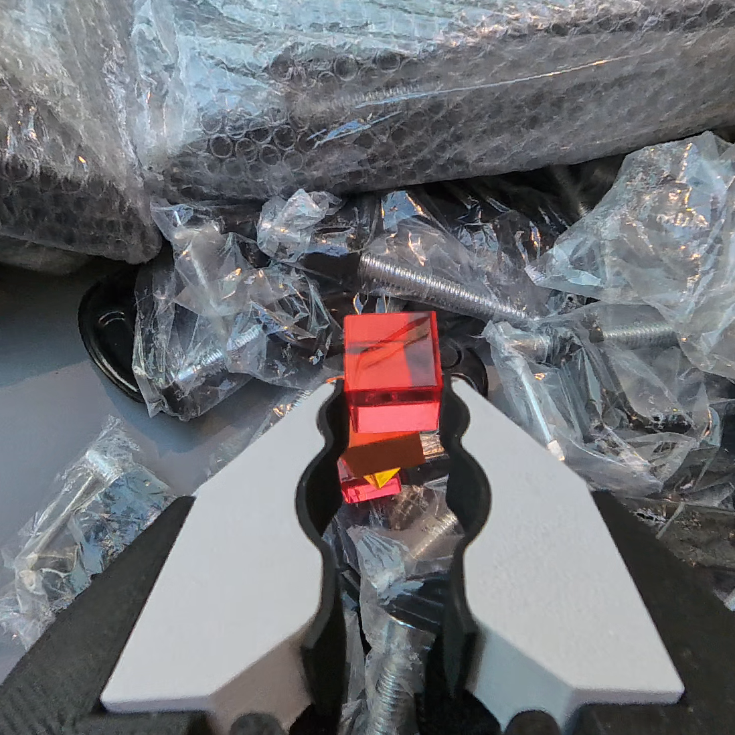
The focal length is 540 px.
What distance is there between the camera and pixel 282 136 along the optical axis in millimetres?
246

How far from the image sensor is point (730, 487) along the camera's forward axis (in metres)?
0.213

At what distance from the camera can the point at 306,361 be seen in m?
0.246

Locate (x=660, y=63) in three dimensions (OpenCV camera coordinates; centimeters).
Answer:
(12.5, -12.5, 23.7)

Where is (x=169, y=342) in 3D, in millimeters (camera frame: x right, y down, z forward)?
(-88, -8, 255)

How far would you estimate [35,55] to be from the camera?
23.3 cm

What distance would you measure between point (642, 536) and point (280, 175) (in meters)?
0.223

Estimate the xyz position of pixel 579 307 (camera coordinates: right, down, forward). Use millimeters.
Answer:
(105, -27, 262)

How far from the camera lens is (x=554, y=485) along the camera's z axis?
9.2cm

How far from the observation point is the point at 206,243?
0.814 ft

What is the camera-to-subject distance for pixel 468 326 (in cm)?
27.5

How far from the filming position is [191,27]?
0.249m

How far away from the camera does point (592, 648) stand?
63 millimetres
